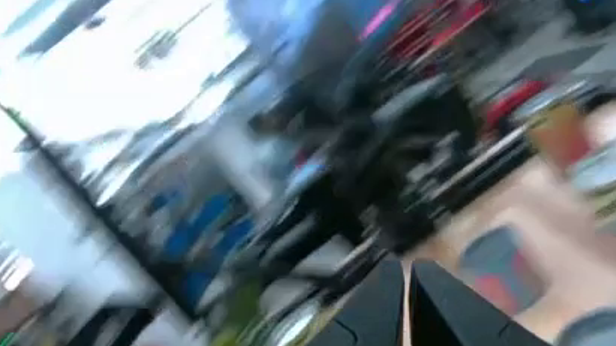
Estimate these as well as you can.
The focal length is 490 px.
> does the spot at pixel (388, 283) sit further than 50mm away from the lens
Yes
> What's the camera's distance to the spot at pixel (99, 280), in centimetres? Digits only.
372.6
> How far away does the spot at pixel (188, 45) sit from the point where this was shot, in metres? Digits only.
3.815
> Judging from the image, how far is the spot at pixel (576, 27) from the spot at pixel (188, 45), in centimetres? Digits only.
329.2
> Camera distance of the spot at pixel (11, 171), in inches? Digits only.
141.4
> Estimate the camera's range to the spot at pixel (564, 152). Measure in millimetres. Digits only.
558
